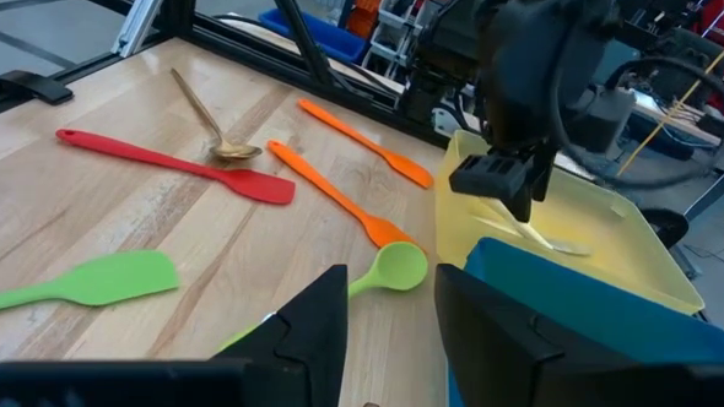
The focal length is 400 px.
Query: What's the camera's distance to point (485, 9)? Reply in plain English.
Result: In camera coordinates, point (485, 9) has a depth of 31.6cm.
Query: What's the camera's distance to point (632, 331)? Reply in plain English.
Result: In camera coordinates, point (632, 331) has a depth of 36.2cm.
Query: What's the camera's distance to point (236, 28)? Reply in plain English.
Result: In camera coordinates, point (236, 28) has a depth of 60.0cm.
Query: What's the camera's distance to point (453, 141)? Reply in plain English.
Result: In camera coordinates, point (453, 141) has a depth of 48.2cm.
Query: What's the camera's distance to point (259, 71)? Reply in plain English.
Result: In camera coordinates, point (259, 71) has a depth of 56.4cm.
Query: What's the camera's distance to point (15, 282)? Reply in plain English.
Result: In camera coordinates, point (15, 282) has a depth of 23.2cm.
